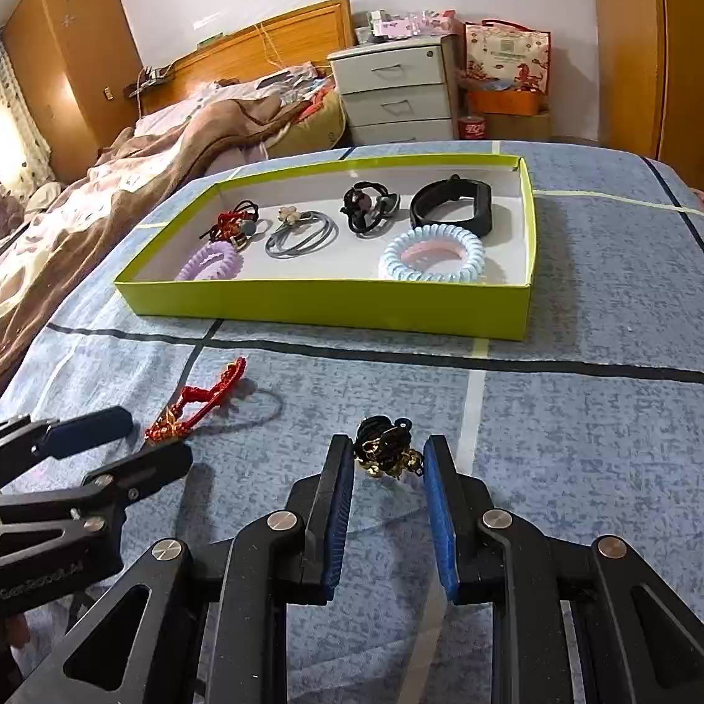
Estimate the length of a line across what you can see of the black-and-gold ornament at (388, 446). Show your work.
Physical size: about 1.9 cm
Edges: (387, 475), (389, 418)
Apparent size = sqrt((389 - 387)^2 + (475 - 418)^2) = 57 px
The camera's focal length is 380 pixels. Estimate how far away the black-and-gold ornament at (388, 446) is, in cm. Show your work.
Depth = focal length * physical size / apparent size = 380 * 1.9 / 57 = 12.7 cm
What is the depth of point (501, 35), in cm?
103.1
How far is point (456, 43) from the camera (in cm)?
112.4
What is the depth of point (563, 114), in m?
1.319
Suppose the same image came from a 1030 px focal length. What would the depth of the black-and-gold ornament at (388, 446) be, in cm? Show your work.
Depth = focal length * physical size / apparent size = 1030 * 1.9 / 57 = 34.3 cm
